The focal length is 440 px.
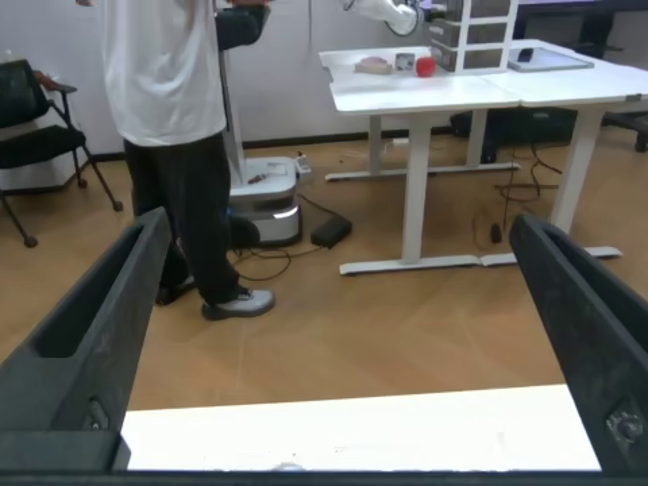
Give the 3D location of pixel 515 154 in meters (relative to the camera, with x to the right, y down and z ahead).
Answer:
(1.248, -0.579, 2.897)

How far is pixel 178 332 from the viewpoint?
1.590 metres

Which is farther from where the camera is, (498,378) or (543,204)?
(543,204)

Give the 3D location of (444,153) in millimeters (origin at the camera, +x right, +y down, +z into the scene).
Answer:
(808, -602, 2957)

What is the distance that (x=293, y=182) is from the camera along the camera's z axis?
1.969m

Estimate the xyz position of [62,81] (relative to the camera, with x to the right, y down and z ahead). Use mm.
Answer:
(-1800, -1112, 2906)

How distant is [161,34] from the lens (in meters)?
1.079

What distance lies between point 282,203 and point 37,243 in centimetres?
131.9

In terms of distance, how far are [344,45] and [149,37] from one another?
2128 mm

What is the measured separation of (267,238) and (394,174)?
1.026m

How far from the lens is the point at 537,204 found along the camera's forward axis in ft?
7.568

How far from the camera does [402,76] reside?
1766 millimetres

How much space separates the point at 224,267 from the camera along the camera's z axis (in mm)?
1502

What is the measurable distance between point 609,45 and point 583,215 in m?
1.606

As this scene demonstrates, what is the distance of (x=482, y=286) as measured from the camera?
1.754 metres

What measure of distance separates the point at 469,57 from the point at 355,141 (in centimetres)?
158.6

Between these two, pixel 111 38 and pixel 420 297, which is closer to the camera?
pixel 111 38

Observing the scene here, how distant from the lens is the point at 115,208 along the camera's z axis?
2469 mm

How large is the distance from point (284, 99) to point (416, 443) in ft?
9.766

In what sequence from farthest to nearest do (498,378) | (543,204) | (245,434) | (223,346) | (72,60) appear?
1. (72,60)
2. (543,204)
3. (223,346)
4. (498,378)
5. (245,434)

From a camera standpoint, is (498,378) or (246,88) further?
(246,88)

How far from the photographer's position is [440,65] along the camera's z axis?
1.852 m

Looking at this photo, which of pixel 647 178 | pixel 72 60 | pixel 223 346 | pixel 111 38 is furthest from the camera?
pixel 72 60
